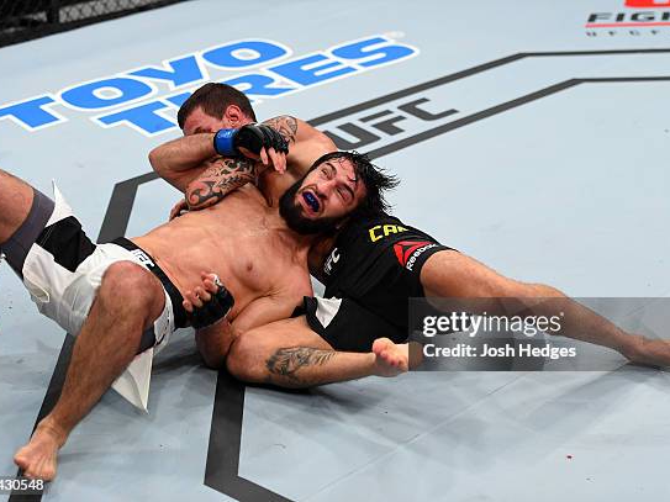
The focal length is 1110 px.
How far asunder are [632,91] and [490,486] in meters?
2.97

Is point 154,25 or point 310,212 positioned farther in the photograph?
point 154,25

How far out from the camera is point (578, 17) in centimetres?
632

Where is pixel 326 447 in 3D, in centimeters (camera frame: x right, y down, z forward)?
(-2, 53, 297)

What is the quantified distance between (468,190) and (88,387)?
78.2 inches

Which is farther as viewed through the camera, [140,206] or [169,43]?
[169,43]

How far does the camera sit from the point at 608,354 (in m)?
3.35

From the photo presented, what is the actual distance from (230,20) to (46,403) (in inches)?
146

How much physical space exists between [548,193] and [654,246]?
56 centimetres

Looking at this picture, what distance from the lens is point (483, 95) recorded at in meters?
5.31

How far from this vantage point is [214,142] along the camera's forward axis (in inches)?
141

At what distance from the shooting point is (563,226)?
4093 mm

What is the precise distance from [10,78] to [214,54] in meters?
1.05

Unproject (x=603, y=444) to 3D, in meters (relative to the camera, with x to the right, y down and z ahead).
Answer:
(0.72, 0.52, 2.96)

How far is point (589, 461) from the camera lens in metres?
2.89

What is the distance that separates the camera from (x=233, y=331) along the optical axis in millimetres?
3252

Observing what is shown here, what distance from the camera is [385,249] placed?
3398 mm

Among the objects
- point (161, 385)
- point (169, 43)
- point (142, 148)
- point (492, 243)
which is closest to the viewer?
point (161, 385)

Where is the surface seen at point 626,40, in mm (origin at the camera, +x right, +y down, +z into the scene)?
(1565, -1134, 5934)

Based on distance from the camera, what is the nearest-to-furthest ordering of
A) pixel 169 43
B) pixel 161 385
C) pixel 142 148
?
1. pixel 161 385
2. pixel 142 148
3. pixel 169 43

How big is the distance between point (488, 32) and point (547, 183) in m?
1.94

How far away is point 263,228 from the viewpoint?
11.4 feet

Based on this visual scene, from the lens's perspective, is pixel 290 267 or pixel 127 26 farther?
pixel 127 26
